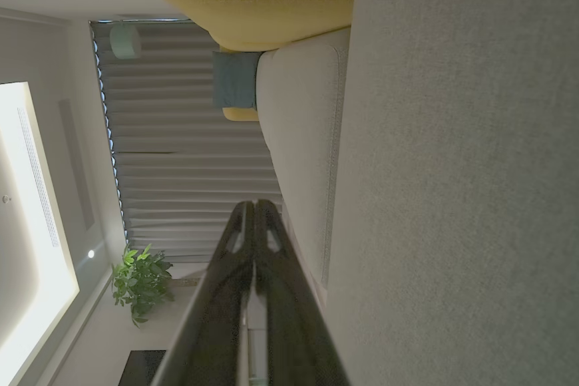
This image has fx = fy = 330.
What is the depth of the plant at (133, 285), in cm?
351.2
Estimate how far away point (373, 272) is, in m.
0.292
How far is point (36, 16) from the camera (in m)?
2.763
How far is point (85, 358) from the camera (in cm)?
304.3
